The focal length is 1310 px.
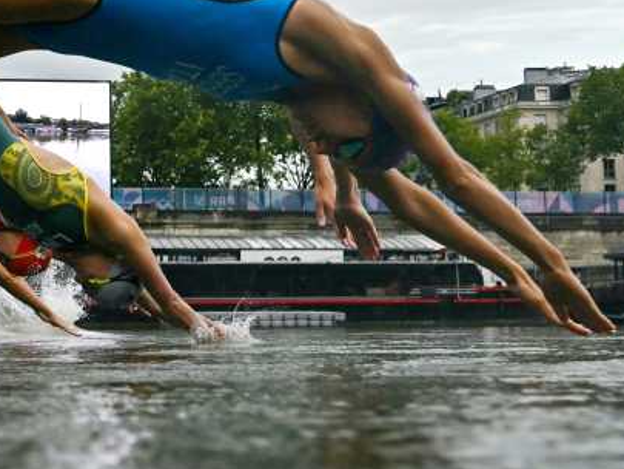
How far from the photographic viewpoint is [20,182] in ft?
29.0

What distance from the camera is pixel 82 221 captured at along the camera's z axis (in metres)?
9.15

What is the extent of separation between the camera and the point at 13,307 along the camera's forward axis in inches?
854

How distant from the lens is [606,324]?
27.8 ft

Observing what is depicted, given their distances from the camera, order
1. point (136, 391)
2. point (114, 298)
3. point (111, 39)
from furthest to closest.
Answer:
point (114, 298) → point (111, 39) → point (136, 391)

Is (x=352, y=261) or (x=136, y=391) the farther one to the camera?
(x=352, y=261)

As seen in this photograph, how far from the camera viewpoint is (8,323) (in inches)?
812

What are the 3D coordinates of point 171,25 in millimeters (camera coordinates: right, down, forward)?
(-552, -827, 5144)

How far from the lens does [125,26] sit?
5009 mm

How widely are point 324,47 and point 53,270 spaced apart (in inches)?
803

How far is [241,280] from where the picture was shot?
166ft

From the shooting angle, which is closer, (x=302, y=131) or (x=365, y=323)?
(x=302, y=131)

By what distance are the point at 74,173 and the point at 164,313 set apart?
5.74ft

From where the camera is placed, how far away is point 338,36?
18.6 ft

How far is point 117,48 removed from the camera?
5179 mm

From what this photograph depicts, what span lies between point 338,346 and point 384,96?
250 centimetres

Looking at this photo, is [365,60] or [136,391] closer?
[136,391]

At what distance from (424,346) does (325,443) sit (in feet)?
18.4

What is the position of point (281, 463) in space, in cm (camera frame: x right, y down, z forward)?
(-4, 29, 168)

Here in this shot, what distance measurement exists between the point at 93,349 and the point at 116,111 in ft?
212

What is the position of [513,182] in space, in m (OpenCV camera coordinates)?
(11.49, -3.03, 78.91)

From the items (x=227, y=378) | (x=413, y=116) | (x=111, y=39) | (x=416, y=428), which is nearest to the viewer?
(x=416, y=428)

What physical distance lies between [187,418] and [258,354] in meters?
3.93
